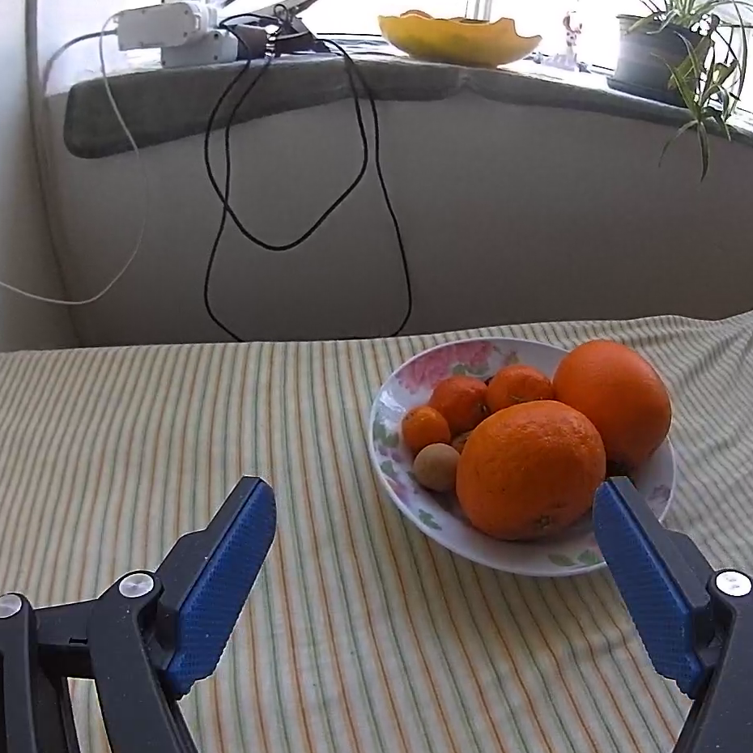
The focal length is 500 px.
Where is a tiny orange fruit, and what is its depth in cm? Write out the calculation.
Location: (518, 384)
Opposite edges: (486, 392), (547, 378)
Size in the image = sqrt((547 - 486)**2 + (392 - 378)**2) = 63 px
True size ~ 3.4 cm
Distance from the camera = focal length * true size / size in the image = 500 * 3.4 / 63 = 27.0 cm
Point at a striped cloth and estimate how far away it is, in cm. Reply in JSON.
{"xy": [500, 712], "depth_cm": 17.0}
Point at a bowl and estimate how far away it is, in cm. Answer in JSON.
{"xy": [482, 44], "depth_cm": 45.5}
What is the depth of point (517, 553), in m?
0.218
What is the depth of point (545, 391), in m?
0.266
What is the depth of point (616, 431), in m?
0.242
